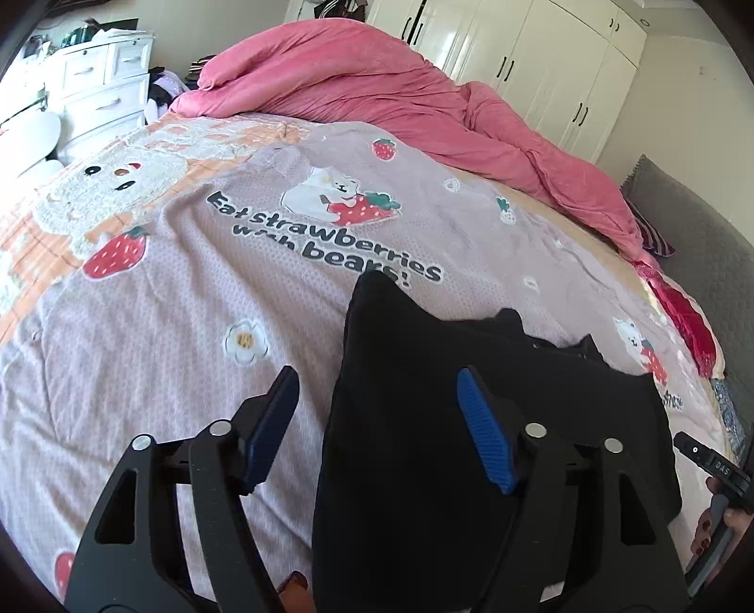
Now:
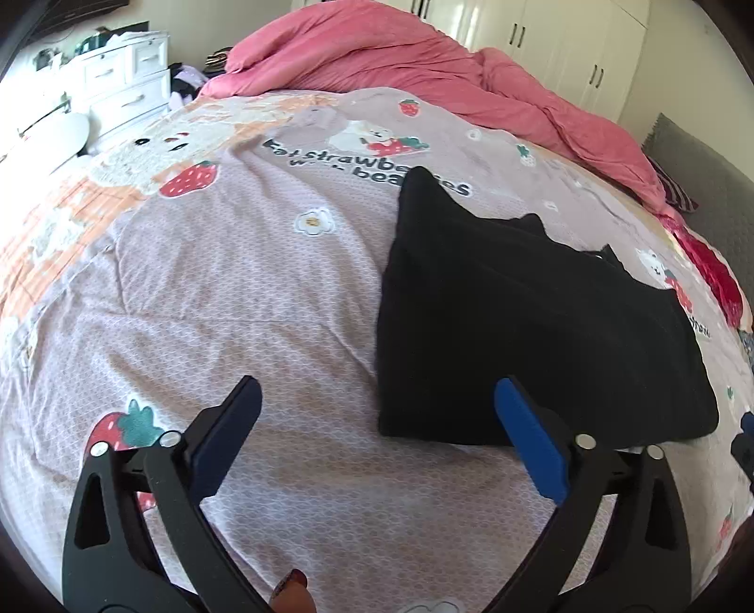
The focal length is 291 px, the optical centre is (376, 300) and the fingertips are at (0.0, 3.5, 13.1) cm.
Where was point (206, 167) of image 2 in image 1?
[135, 238]
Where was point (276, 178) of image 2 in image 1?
[209, 262]
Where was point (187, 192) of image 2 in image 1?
[111, 273]
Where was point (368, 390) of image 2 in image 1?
[306, 565]
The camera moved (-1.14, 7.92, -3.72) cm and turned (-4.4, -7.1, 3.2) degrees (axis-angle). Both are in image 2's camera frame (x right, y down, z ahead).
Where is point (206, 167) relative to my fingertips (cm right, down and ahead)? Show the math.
Match in image 1: (135, 238)
Lens distortion: too large to triangulate
Depth ≈ 24.0 cm
Right of the camera ≈ -17.6 cm
Down from the camera ≈ -13.8 cm
Offset = (right, down, depth) − fingertips = (-17.6, -13.8, 24.0) − (0.0, 3.5, 13.1) = (-17.6, -17.3, 10.9) cm
Between the fingers? no
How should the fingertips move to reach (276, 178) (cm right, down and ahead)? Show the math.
Match in image 1: (209, 262)
Lens distortion: too large to triangulate
Depth ≈ 25.1 cm
Right of the camera ≈ -9.6 cm
Down from the camera ≈ -11.8 cm
Offset = (right, down, depth) − fingertips = (-9.6, -11.8, 25.1) − (0.0, 3.5, 13.1) = (-9.6, -15.3, 12.0) cm
Between the fingers? no
